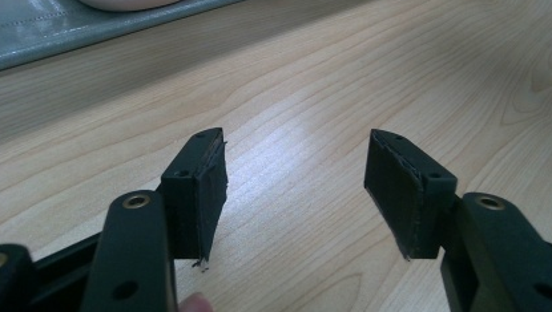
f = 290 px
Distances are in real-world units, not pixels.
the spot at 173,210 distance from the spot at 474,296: 3 in
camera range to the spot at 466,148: 8 in
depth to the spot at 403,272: 6 in
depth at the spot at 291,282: 5 in
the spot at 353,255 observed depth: 6 in
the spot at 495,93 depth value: 10 in
